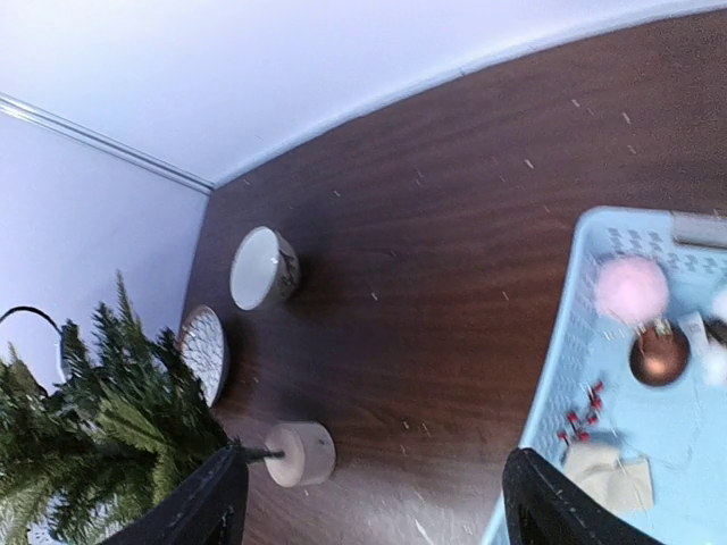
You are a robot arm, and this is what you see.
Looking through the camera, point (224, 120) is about 66.9 cm away.
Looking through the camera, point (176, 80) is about 55.0 cm away.
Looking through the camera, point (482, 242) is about 37.0 cm away.
